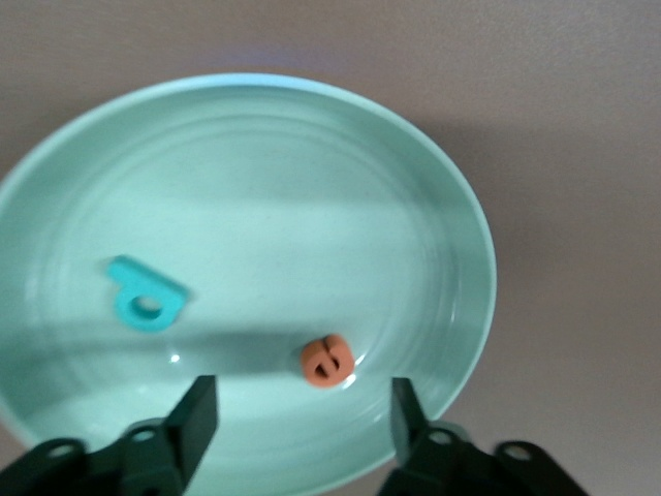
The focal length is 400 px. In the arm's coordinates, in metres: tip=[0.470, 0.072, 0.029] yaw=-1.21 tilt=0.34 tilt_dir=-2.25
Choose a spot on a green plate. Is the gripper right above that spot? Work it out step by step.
Green plate: at (308, 217)
Where the gripper would land: (298, 351)
Offset right in the image ≈ 0.007 m
Offset up in the image ≈ 0.067 m
Image right, in the arm's axes = (cos(yaw), sin(yaw)) = (cos(-1.21), sin(-1.21)) = (0.353, -0.936)
Image up, in the arm's axes = (-sin(yaw), cos(yaw)) = (0.936, 0.353)
Move = offset right × image right + offset up × image up = 0.007 × (0.353, -0.936) + 0.067 × (0.936, 0.353) = (0.065, 0.017) m
Target = tip + move = (0.470, 0.072) + (0.065, 0.017) = (0.535, 0.089) m
Distance to move = √(0.065² + 0.017²) = 0.067 m
Lined up (within 0.02 m)? 0.067 ≥ 0.02, so no
